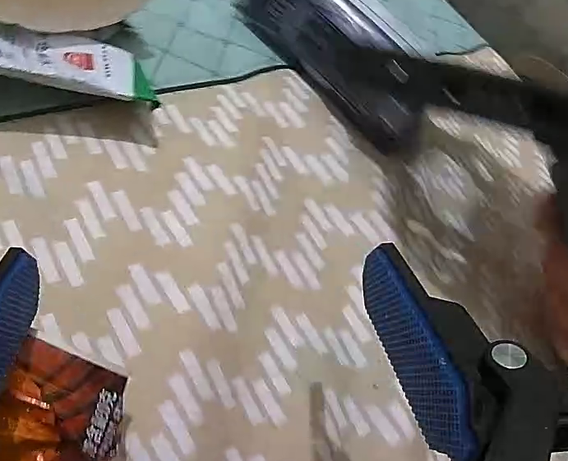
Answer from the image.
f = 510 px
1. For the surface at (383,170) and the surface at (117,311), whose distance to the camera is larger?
surface at (383,170)
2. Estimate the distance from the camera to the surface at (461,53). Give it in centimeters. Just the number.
37.2
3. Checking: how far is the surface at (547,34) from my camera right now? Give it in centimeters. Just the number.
51.7
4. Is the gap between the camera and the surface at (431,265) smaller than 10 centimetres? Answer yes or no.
No.
